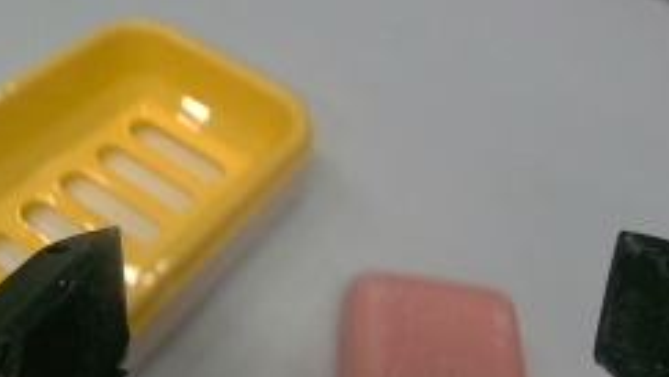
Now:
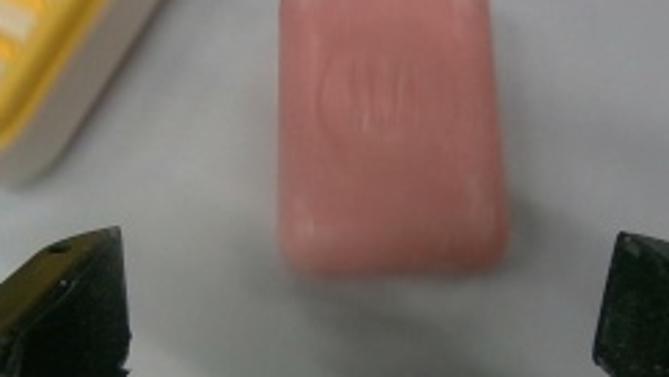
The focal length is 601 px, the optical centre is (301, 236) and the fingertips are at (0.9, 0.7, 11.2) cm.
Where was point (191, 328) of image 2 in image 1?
out of view
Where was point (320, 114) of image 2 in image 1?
out of view
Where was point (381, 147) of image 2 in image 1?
out of view
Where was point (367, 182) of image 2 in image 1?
out of view
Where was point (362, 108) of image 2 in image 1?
out of view
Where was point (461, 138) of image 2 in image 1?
out of view
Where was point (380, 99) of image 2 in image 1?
out of view
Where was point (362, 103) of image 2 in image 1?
out of view
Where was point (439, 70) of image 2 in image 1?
[486, 375]
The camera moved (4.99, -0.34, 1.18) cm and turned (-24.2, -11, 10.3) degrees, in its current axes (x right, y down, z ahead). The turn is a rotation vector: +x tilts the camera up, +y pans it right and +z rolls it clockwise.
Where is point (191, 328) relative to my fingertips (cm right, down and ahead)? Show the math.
Same point in image 1: out of view, so can't triangulate
Depth ≈ 16.3 cm
Right of the camera = (x - centre x) * depth / focal length = (191 - 301) * 16.3 / 601 = -3.0 cm
Down from the camera = (y - centre y) * depth / focal length = (328 - 236) * 16.3 / 601 = 2.5 cm
From the fingertips = (right, down, depth) - fingertips = (-3.0, 2.5, 16.3) - (0.9, 0.7, 11.2) = (-3.9, 1.8, 5.1) cm
Between the fingers? no
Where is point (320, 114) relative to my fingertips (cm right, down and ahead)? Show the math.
Same point in image 1: out of view, so can't triangulate
Depth ≈ 14.2 cm
Right of the camera = (x - centre x) * depth / focal length = (320 - 301) * 14.2 / 601 = 0.4 cm
Down from the camera = (y - centre y) * depth / focal length = (114 - 236) * 14.2 / 601 = -2.9 cm
From the fingertips = (right, down, depth) - fingertips = (0.4, -2.9, 14.2) - (0.9, 0.7, 11.2) = (-0.5, -3.6, 3.0) cm
Between the fingers? no
